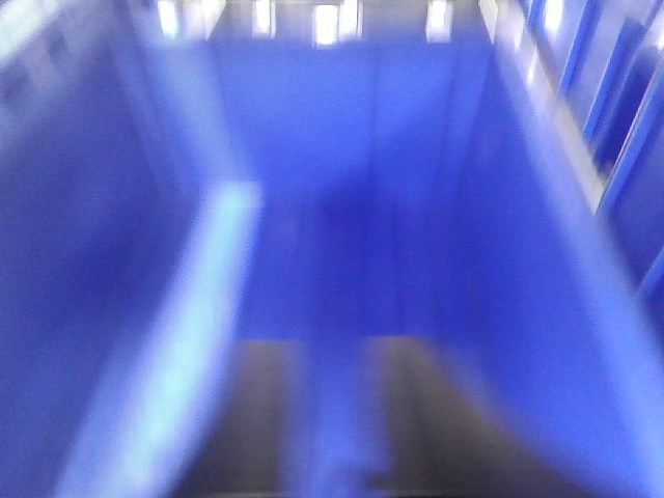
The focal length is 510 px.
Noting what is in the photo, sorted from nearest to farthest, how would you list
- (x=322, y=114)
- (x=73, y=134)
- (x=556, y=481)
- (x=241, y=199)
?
(x=556, y=481) < (x=73, y=134) < (x=322, y=114) < (x=241, y=199)

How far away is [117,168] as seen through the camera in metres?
0.455

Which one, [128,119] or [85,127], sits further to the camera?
[128,119]

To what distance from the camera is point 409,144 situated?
504mm

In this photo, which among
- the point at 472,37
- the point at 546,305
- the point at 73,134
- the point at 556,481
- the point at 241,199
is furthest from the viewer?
the point at 241,199

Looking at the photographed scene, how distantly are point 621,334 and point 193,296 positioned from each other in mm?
341

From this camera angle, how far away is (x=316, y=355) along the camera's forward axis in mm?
416

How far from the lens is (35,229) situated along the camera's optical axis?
1.146ft

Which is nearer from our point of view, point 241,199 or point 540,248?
point 540,248

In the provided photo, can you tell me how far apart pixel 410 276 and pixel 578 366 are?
22.5 centimetres

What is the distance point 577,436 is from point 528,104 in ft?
0.721

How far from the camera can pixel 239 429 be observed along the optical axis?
0.252 feet

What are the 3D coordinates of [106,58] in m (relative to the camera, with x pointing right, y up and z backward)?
(-0.190, 0.147, -0.437)

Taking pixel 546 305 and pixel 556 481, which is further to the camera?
pixel 546 305

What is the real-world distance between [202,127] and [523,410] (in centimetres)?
36.9

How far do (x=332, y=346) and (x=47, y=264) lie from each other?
8.69 inches

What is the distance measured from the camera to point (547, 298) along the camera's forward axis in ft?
0.991

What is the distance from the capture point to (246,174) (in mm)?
532

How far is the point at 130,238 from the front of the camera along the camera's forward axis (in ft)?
1.562

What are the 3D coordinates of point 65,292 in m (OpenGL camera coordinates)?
(-0.196, -0.044, -0.381)

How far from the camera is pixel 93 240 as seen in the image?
41.8cm

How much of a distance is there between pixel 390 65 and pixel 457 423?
0.419m

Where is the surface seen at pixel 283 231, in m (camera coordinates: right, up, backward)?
(-0.048, 0.000, -0.520)
